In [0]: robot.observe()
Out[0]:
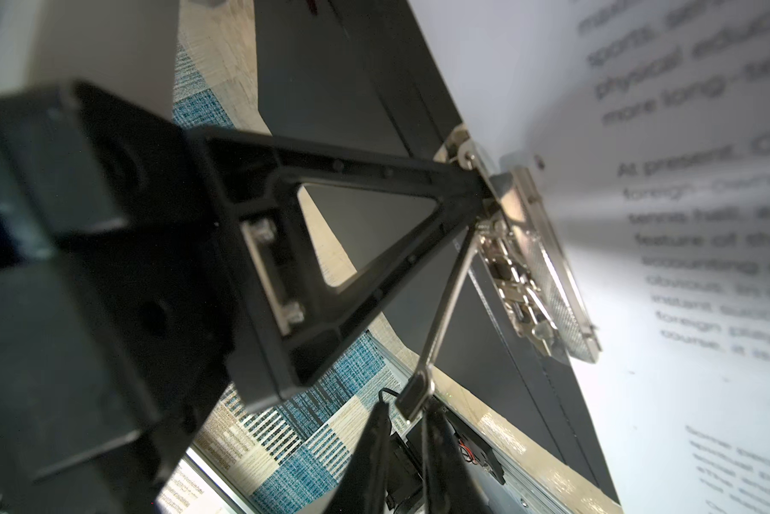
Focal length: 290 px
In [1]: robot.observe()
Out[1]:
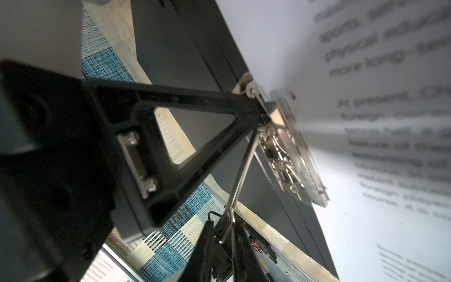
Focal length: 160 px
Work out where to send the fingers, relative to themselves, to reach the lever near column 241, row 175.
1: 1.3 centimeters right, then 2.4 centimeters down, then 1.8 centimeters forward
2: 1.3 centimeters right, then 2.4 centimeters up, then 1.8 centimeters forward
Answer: 2
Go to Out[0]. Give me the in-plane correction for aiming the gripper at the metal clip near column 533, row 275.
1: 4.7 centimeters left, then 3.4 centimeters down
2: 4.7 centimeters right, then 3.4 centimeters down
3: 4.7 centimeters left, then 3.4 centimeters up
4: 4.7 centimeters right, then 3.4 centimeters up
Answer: 4
